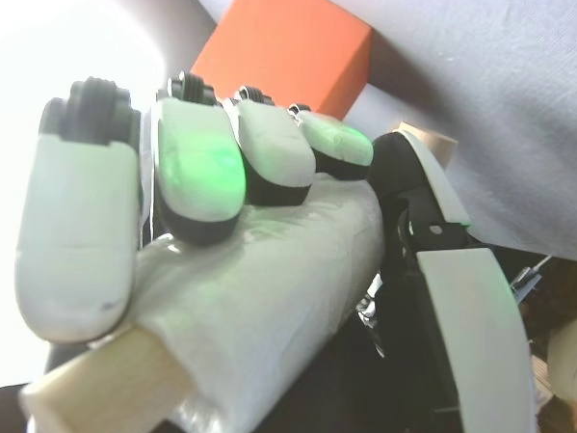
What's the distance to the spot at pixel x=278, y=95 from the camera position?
216 mm

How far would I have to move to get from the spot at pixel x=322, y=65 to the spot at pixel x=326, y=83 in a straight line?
13 mm

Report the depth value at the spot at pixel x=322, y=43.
210 mm

